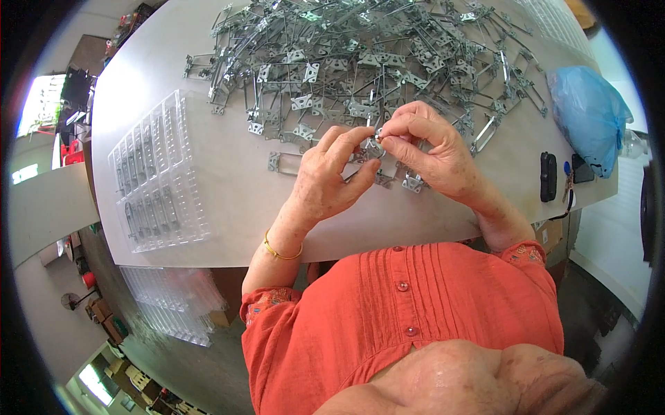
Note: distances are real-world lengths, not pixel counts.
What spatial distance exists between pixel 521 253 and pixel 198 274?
2.906 feet

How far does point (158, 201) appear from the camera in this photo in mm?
400

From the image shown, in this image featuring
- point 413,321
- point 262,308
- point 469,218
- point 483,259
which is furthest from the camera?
point 469,218

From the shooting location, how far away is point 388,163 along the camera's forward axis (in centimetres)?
33.5

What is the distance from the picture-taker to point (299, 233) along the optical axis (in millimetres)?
290

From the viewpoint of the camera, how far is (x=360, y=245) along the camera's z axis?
37.0cm

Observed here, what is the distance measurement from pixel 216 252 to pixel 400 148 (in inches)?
17.04

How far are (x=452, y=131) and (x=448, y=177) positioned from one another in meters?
0.052

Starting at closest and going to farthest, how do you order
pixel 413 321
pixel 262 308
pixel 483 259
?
pixel 413 321 → pixel 483 259 → pixel 262 308

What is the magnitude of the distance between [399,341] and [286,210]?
0.720ft

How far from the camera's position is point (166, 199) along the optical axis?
39.3 cm

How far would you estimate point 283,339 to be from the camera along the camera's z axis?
232mm

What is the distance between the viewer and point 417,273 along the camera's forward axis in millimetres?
237

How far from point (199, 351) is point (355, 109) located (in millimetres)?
2812

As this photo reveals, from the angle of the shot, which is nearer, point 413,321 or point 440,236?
point 413,321

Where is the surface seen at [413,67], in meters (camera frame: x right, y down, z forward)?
(0.141, -0.257, 0.291)

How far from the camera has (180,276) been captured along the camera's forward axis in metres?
0.554

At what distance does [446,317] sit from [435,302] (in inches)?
0.93

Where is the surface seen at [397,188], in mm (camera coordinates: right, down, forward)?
(106, -42, 343)

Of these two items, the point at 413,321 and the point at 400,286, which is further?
the point at 400,286

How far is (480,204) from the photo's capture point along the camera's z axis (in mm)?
218

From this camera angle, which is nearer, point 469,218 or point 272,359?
point 272,359

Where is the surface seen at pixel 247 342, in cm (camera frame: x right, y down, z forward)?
(-12.5, 18.8, 24.9)
